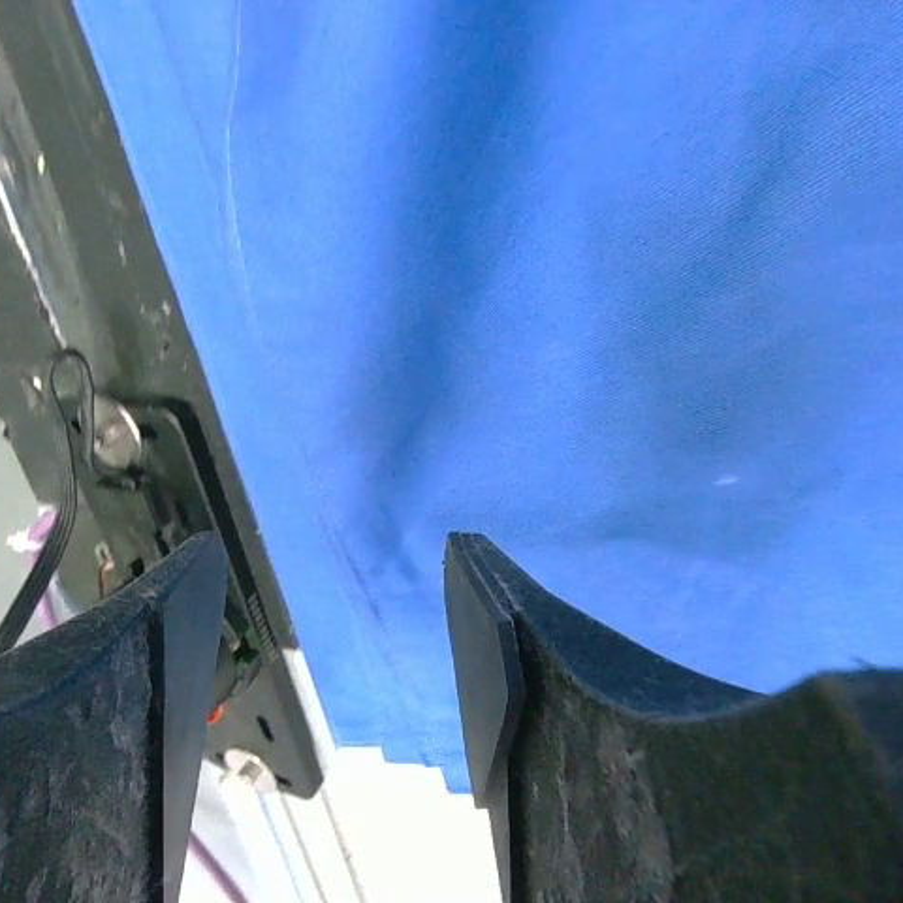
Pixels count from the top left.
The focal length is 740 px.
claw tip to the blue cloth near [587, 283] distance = 7.7 centimeters
